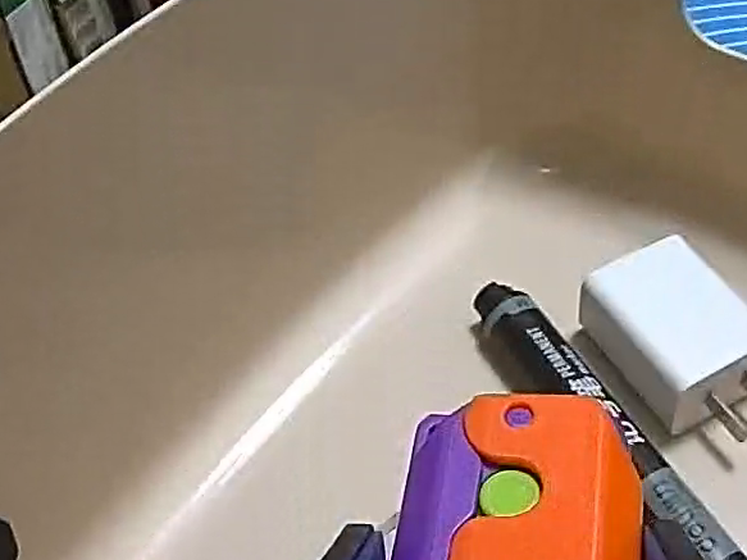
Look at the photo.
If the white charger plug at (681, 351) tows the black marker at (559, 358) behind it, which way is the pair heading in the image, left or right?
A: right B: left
A
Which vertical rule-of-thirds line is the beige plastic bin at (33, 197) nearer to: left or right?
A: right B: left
B
